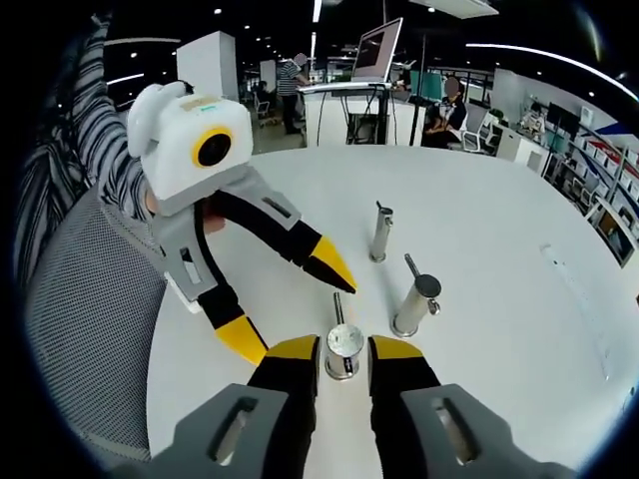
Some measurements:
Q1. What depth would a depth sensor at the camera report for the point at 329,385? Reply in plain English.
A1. Seen from the camera, the point at 329,385 lies at a depth of 0.136 metres.

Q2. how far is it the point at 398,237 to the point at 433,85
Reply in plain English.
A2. The estimated distance from the point at 433,85 to the point at 398,237 is 1.725 metres.

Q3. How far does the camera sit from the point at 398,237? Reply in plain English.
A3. Seen from the camera, the point at 398,237 lies at a depth of 0.258 metres.

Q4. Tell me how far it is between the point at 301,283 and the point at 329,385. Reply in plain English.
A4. From the point at 301,283 to the point at 329,385 it is 0.104 metres.

